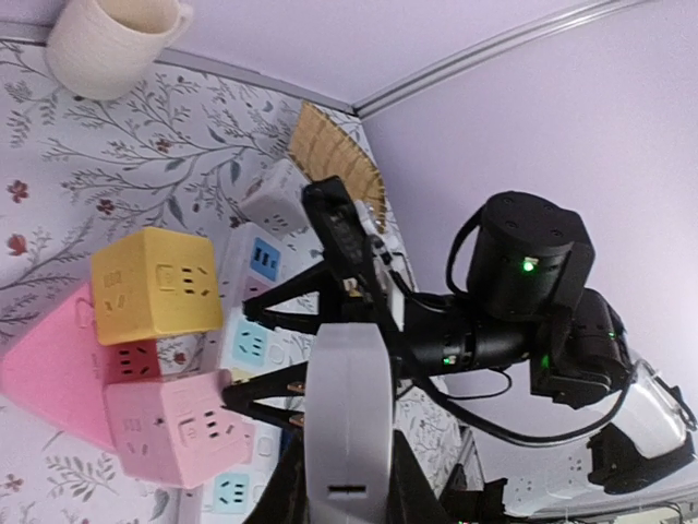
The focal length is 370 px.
Operator: Could you work out the distance between the surface at <59, 418> and the surface at <148, 224>? Tell me briefly.
Robot: About 174 mm, straight-line.
Operator: From the camera, how far is the surface at <85, 308>? Tell me briefly.
Robot: About 186 mm.
Operator: Check whether the surface at <59, 418> lies at a greater depth than the surface at <148, 224>. Yes or no?
Robot: No.
